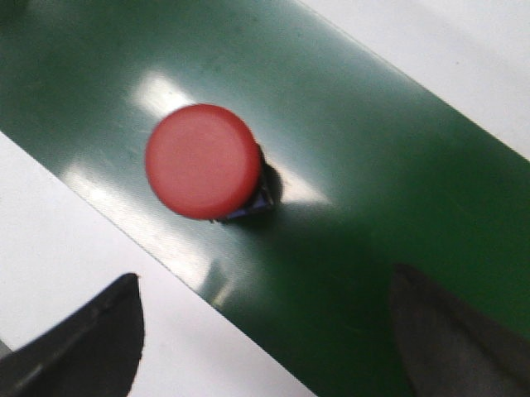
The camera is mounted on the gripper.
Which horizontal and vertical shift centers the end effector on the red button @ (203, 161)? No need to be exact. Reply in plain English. 20 mm to the left and 37 mm up in the gripper's frame.
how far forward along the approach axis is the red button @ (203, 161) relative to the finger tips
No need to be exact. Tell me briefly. Roughly 16 mm.
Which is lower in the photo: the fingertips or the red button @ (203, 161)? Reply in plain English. In the photo, the fingertips appear lower than the red button @ (203, 161).
